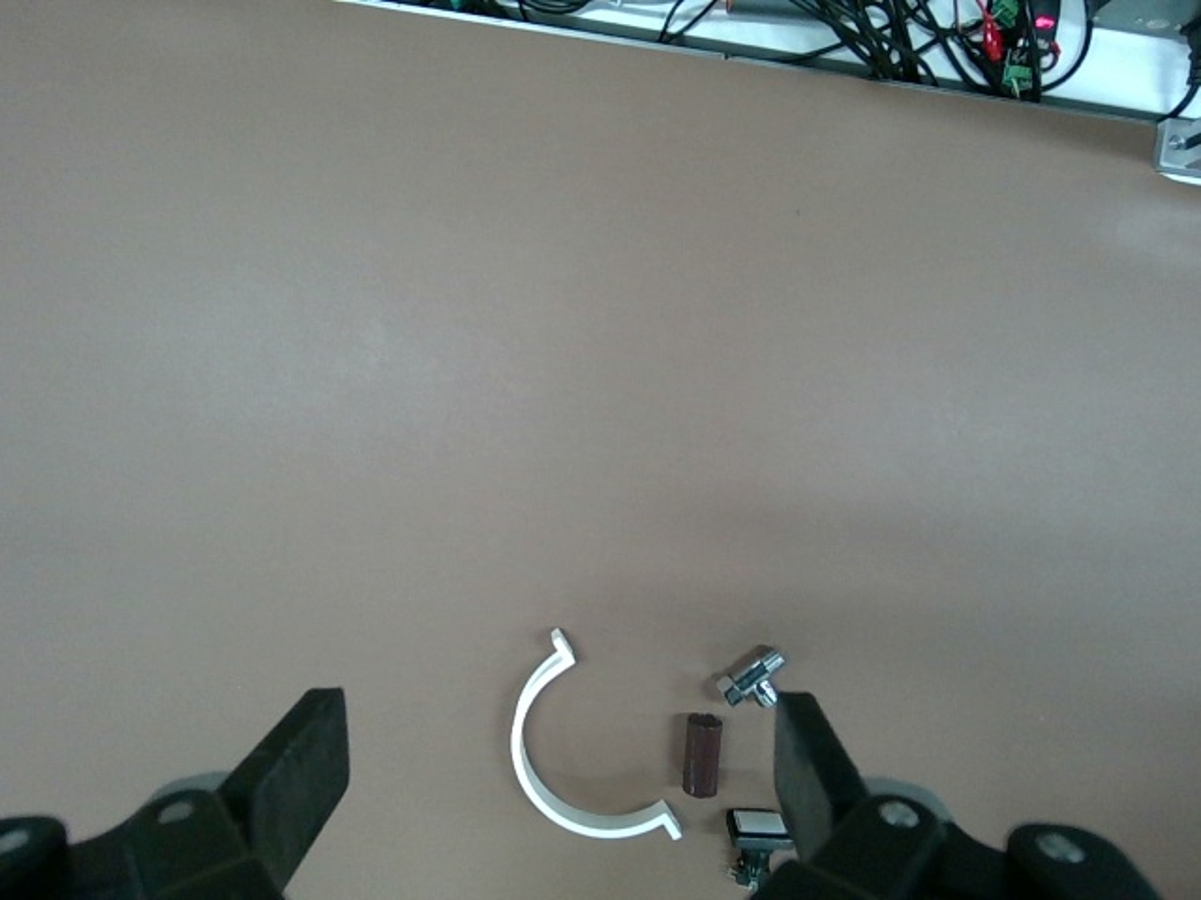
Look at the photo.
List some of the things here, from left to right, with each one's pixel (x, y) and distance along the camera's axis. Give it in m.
1. white curved plastic handle: [659, 814], 0.604 m
2. dark brown cylinder: [702, 745], 0.596 m
3. silver metal fitting: [749, 677], 0.597 m
4. small black electronic device: [757, 835], 0.591 m

